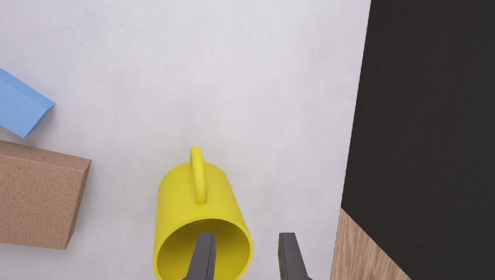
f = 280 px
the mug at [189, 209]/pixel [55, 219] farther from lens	pixel [55, 219]
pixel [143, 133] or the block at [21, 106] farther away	pixel [143, 133]
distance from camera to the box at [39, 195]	260 millimetres
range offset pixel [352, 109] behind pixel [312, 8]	54 millimetres
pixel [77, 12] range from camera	243 millimetres
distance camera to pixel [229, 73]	293 millimetres
